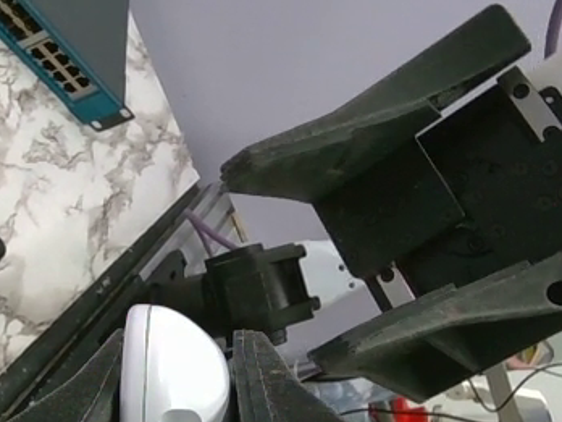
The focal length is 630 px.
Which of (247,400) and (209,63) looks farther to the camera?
(209,63)

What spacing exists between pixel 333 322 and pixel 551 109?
0.67m

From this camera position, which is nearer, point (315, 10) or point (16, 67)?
point (16, 67)

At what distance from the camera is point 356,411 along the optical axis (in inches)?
38.95

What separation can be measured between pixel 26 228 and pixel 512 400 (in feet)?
2.24

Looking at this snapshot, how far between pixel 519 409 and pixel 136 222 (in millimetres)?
591

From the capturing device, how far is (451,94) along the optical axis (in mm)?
237

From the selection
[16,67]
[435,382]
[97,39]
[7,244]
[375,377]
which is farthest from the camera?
[97,39]

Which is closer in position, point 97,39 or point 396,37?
point 97,39

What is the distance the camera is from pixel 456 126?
257mm

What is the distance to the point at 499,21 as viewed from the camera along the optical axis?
0.24 m

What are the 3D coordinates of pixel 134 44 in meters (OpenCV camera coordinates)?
(-0.173, -0.195, 0.750)

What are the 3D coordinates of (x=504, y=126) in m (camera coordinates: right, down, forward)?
(0.084, -0.031, 0.251)

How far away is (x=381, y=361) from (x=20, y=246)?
32.6 centimetres

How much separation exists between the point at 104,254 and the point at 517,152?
0.39 m

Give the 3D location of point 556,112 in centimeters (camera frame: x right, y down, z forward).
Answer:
(10.1, -3.6, 24.6)

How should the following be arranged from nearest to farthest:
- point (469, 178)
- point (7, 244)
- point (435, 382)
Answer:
1. point (435, 382)
2. point (469, 178)
3. point (7, 244)

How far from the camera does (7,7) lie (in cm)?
47.1

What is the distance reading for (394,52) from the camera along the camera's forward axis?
30.33 inches

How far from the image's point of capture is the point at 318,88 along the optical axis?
0.80m

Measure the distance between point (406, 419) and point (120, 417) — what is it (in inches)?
54.26

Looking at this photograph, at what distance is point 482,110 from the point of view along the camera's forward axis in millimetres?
254

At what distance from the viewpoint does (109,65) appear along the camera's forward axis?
56.3cm
